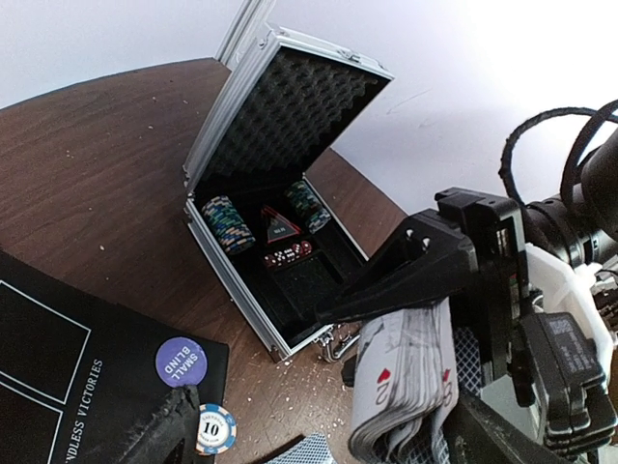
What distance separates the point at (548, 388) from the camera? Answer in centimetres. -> 6.9 cm
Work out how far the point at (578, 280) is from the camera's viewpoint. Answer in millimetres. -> 95 mm
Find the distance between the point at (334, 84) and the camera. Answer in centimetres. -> 33.5 cm
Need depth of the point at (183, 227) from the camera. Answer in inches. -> 14.1 in
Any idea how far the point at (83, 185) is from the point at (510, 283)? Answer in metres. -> 0.410 m
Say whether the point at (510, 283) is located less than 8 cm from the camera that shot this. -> no
